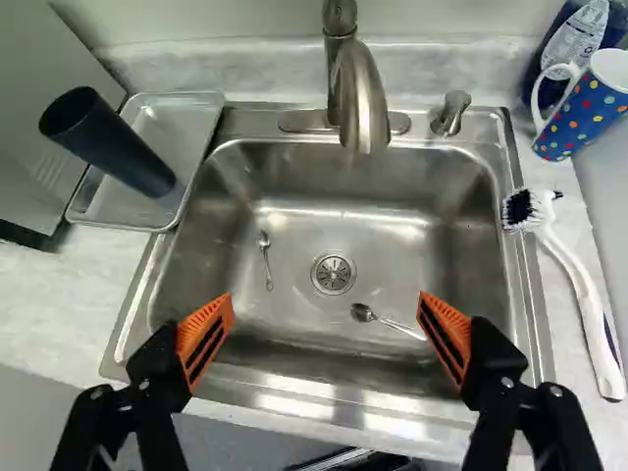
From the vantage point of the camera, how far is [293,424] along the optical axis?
11.93 inches

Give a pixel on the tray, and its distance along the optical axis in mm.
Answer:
(185, 123), 506 mm

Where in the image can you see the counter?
(44, 294)

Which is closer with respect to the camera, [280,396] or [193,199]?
[280,396]

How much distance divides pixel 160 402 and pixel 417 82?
57.4cm

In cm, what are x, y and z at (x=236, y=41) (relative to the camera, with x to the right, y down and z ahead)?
(-16.3, -38.3, 43.7)

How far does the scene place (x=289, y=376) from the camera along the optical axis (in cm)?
32.4

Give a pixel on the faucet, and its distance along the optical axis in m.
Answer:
[363,93], 0.220 m

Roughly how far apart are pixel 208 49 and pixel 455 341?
0.610 meters

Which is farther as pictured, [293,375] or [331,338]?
[331,338]

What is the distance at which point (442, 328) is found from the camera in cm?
14.3

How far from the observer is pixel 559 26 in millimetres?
316

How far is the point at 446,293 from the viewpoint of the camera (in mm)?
493

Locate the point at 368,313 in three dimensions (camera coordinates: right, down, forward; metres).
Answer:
(0.103, 0.156, 0.531)

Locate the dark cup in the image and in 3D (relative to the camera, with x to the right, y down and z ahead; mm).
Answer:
(113, 142), at (-298, -145, 328)

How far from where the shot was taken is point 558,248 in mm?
324

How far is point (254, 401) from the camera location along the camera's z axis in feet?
1.032

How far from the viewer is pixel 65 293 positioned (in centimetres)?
39.2

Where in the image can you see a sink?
(457,241)

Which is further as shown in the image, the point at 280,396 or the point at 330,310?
the point at 330,310

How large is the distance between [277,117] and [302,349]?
1.612ft

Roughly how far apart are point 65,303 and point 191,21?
551 mm
